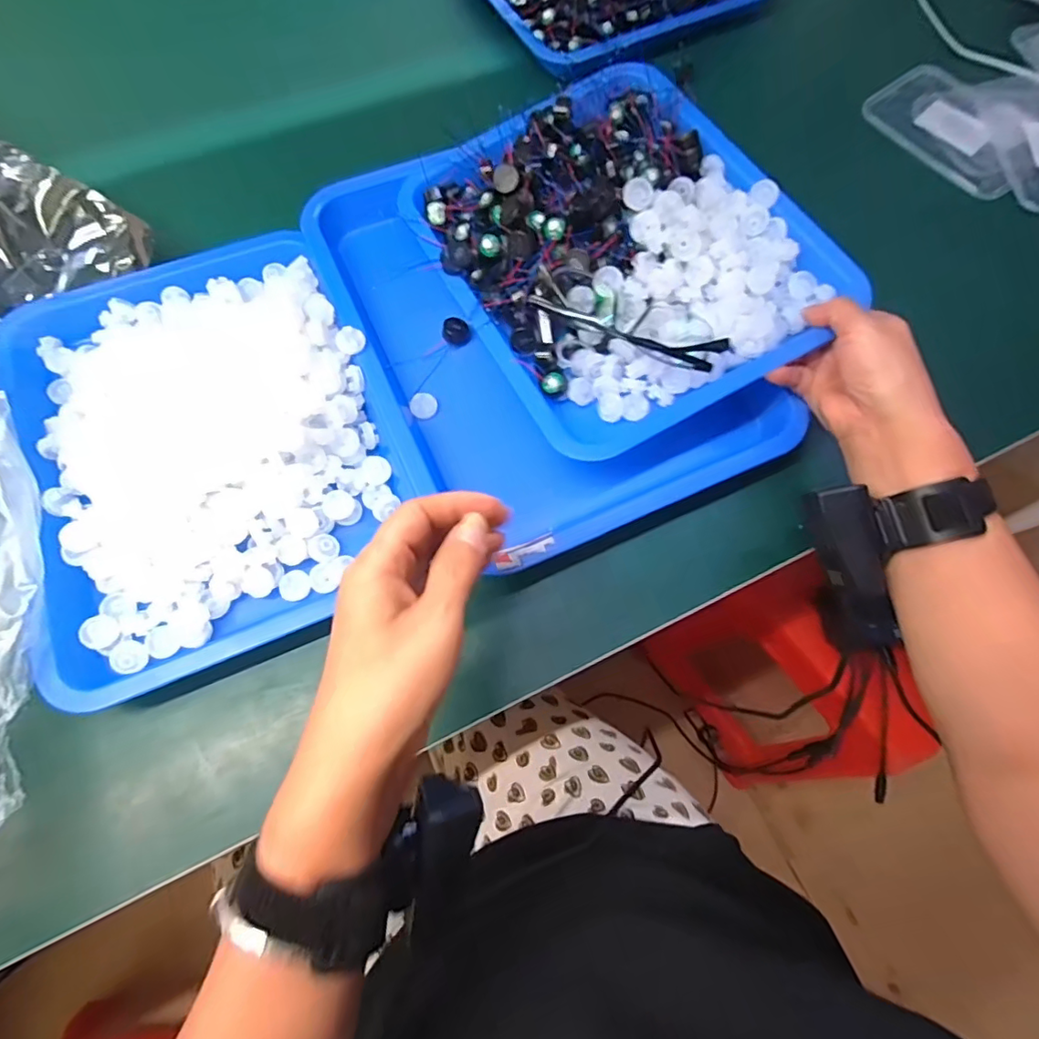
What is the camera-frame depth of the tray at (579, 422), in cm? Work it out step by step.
Opposite edges: (500, 373), (795, 201)
Real size across the line of sight ≈ 26.4 cm
Size in the image = sqrt((795 - 500)^2 + (373 - 201)^2) = 341 px
Focal length ≈ 540 px
Depth = focal length * real size / size in the image = 540 * 26.4 / 341 = 41.8 cm
